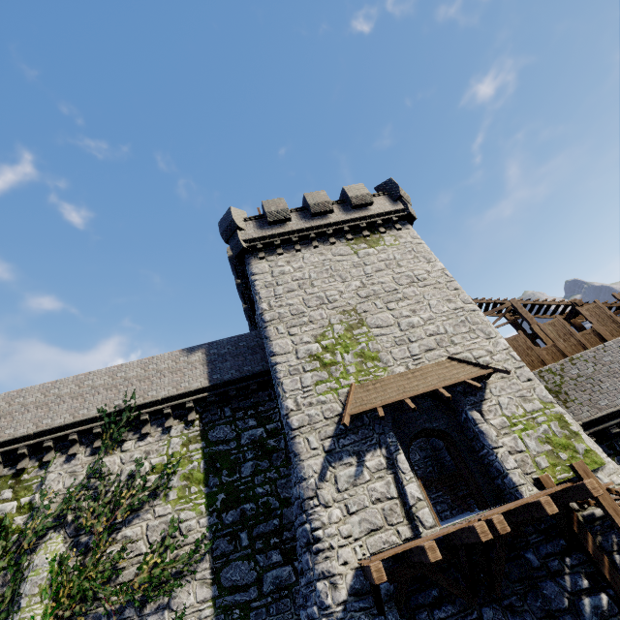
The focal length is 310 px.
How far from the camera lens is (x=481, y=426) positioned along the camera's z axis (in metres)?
10.7

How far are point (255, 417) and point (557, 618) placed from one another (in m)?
11.4

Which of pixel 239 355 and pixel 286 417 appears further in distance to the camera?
pixel 239 355

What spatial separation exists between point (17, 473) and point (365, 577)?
1459cm

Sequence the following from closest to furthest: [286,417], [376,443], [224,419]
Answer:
[376,443] < [286,417] < [224,419]

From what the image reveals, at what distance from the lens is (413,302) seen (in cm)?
1447

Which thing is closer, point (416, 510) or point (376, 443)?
point (416, 510)

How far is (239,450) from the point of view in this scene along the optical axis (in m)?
13.4

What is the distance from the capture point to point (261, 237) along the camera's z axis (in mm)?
16953

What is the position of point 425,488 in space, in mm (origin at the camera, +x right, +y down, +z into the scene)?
(6103, 9423, 16344)

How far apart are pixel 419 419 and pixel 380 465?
2691 mm

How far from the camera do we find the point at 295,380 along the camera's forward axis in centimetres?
1215

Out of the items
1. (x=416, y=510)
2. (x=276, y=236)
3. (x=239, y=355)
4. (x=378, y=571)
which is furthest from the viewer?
(x=276, y=236)

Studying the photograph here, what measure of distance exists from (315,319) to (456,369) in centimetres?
607

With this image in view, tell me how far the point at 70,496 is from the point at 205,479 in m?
5.11

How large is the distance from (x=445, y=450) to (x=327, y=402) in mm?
9417

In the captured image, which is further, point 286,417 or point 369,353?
point 369,353

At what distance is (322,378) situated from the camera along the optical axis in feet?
39.9

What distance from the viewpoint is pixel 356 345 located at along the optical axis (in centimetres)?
1309

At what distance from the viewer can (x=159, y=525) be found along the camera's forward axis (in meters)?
11.8

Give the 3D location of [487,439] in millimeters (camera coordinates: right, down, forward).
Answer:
(5981, 4351, 10430)

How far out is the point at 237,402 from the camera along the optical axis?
14.6m

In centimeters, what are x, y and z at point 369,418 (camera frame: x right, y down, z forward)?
(214, 389, 1116)
